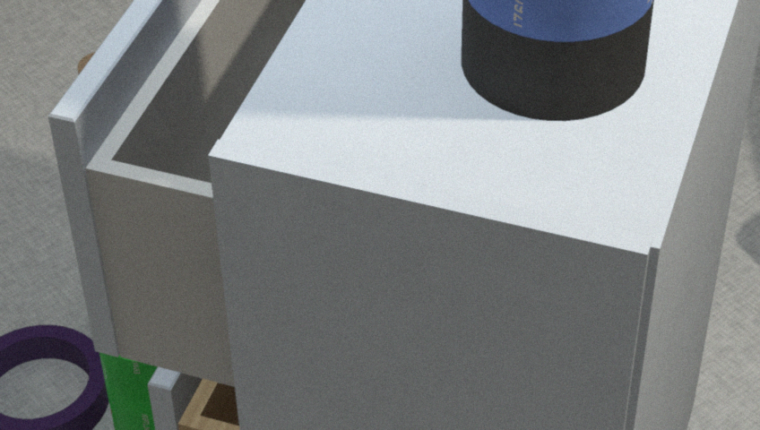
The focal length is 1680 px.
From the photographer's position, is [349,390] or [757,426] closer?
[349,390]

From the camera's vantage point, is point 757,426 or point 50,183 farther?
point 50,183

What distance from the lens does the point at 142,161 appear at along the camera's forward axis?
2.443ft

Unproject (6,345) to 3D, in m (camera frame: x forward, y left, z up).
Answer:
(1.209, 0.269, -0.094)

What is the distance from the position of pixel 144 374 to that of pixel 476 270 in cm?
46.8

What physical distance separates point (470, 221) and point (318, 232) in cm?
6.7

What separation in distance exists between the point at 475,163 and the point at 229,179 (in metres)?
0.096

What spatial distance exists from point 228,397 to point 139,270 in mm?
133

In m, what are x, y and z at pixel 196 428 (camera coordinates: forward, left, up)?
(0.811, 0.089, -0.103)

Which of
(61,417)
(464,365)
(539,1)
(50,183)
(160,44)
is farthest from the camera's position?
(50,183)

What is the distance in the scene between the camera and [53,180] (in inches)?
53.91

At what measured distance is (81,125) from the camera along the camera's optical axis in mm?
694

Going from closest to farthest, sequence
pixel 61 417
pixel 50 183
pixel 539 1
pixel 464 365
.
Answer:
pixel 539 1 < pixel 464 365 < pixel 61 417 < pixel 50 183

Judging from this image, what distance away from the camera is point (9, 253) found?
1.310 m

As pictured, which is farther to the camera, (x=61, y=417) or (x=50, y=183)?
(x=50, y=183)

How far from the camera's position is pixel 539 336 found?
2.160 feet

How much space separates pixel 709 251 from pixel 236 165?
381mm

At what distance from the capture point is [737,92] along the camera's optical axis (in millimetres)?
862

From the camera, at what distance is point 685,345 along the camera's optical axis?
916 mm

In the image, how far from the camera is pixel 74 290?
4.200 ft

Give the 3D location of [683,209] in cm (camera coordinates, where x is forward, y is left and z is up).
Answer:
(68.1, -12.3, 0.2)

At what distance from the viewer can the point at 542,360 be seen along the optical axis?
0.668m

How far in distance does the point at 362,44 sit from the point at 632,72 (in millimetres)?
114
